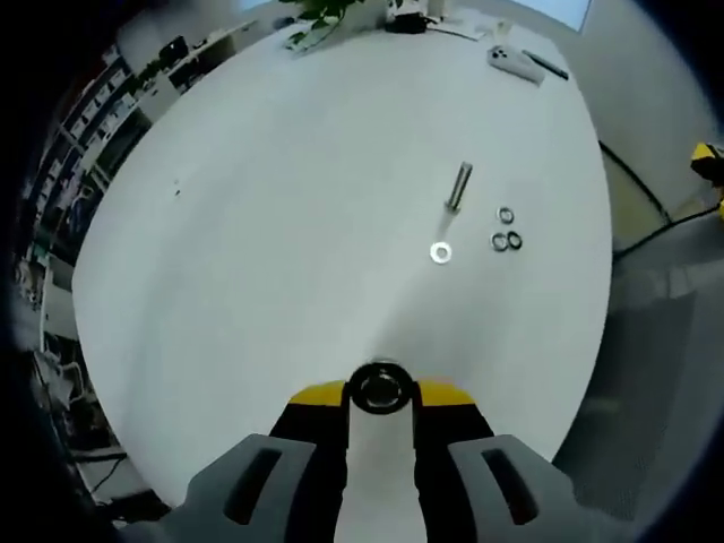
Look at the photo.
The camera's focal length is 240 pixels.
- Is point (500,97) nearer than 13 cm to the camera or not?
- No
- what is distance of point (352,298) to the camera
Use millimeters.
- ~202 mm
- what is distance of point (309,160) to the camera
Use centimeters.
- ~25.1 cm
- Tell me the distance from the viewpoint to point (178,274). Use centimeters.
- ~22.1 cm
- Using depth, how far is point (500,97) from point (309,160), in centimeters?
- ~33.4 cm
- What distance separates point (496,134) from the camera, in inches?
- ~9.9 in
